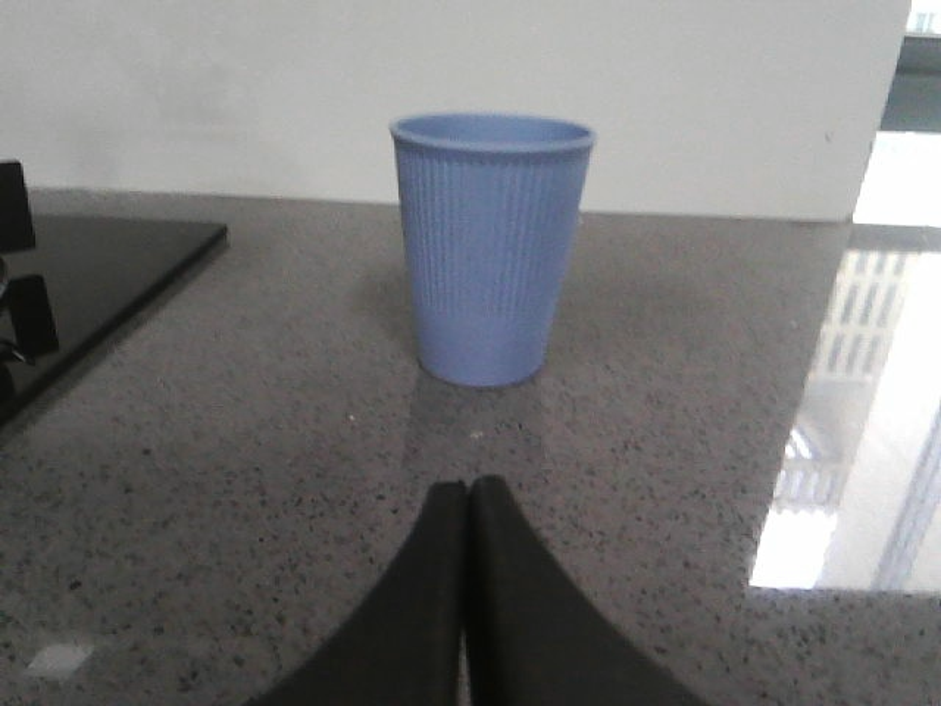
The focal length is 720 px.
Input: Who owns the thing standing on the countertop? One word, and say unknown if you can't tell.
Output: Unknown
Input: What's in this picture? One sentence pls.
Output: A blue ribbed cup stands on a speckled stone-like surface, with dark gripper fingers in the foreground and a black object at the left edge.
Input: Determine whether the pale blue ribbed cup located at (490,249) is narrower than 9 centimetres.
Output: yes
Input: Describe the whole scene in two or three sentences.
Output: A blue cup with vertical ribs sits on a dark, speckled, shiny surface in front of a plain pale wall. Part of a flat black object shows at the left edge, and bright light reflects off the surface on the right. Dark gripper fingers reach in from the bottom of the frame.
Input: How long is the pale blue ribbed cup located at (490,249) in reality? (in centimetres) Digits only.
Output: 12.1
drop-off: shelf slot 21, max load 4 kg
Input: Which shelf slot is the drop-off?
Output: The drop-off is shelf slot 21.
